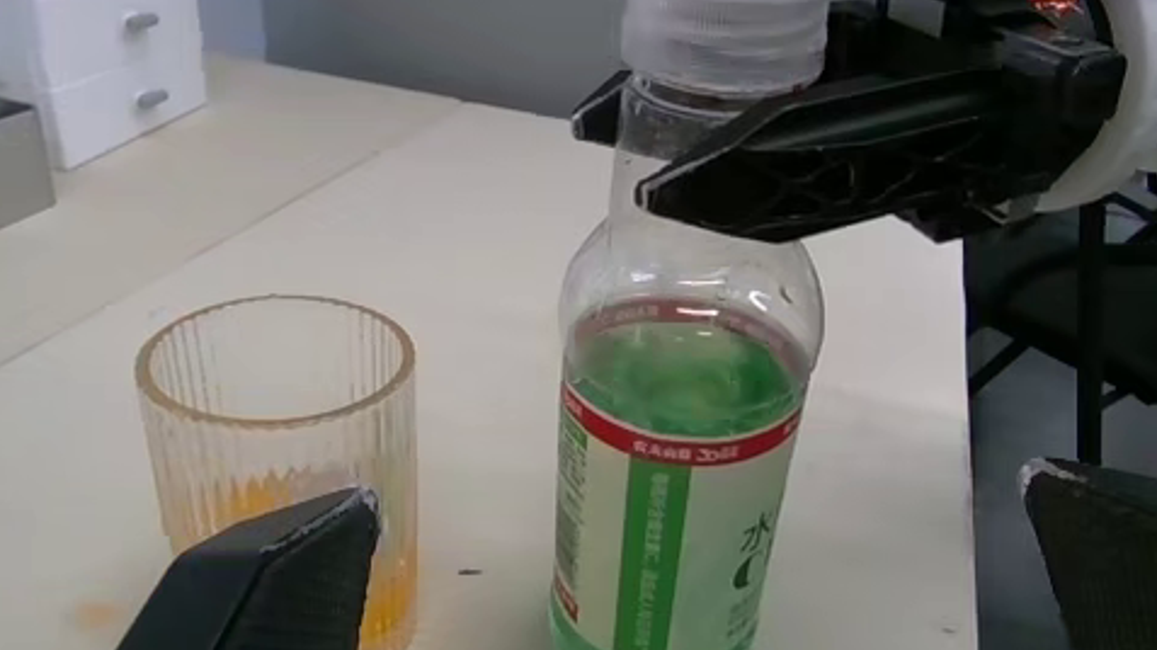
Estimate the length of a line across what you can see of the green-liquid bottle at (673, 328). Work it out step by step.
True span ≈ 5.8 cm
Opposite edges: (563, 325), (820, 333)
Apparent span = sqrt((820 - 563)^2 + (333 - 325)^2) = 257 px
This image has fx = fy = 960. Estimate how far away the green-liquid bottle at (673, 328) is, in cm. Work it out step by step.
Distance = focal length * true span / apparent span = 960 * 5.8 / 257 = 21.7 cm
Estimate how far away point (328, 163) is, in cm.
61.5
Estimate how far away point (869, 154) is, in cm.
18.8
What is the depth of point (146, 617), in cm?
6.9
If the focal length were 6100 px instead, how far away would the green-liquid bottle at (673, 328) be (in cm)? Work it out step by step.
Distance = focal length * true span / apparent span = 6100 * 5.8 / 257 = 137.7 cm
